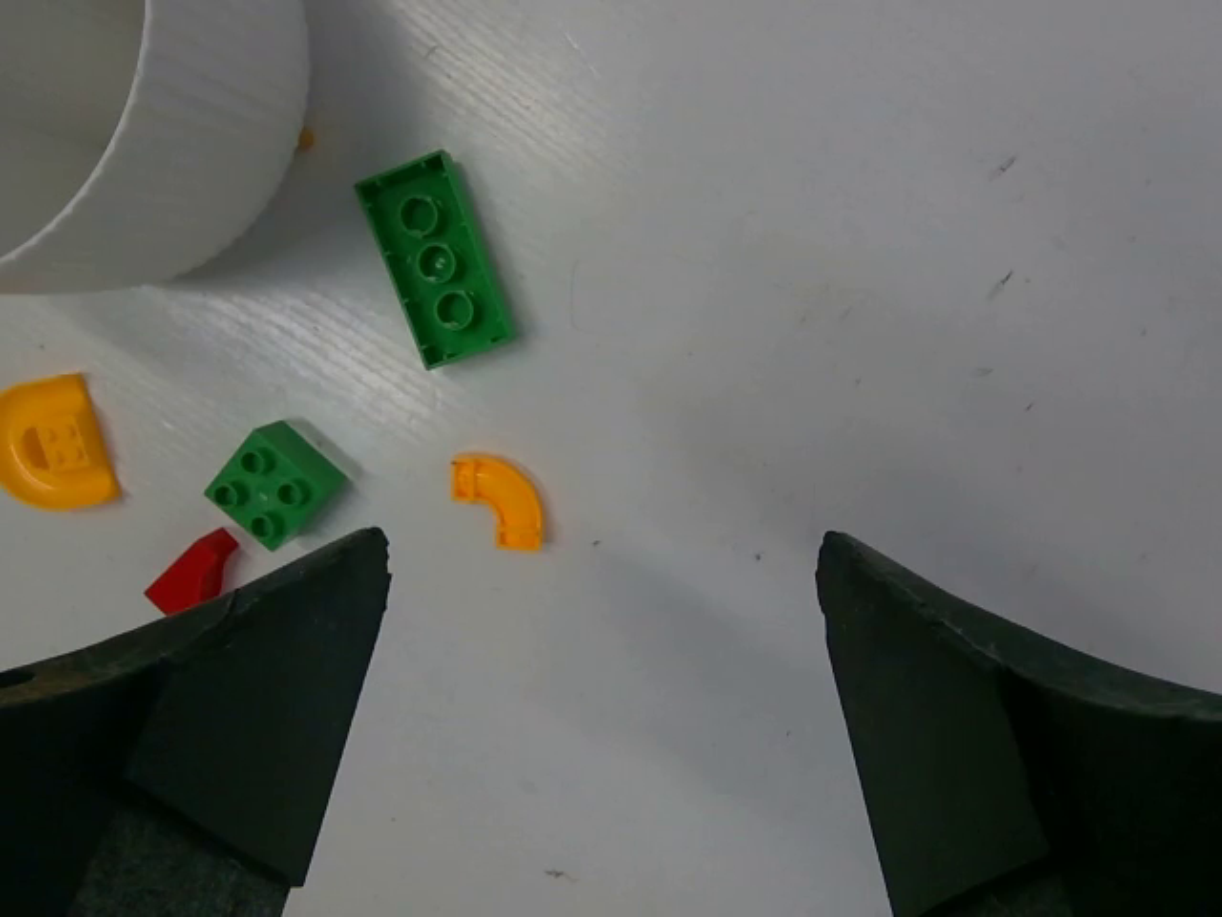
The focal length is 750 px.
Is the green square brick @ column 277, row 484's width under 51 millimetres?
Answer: Yes
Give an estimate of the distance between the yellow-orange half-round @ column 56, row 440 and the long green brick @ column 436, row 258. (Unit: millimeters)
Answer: 158 millimetres
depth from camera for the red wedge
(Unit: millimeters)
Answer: 269 millimetres
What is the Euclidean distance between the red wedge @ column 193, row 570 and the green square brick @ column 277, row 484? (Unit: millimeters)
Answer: 52 millimetres
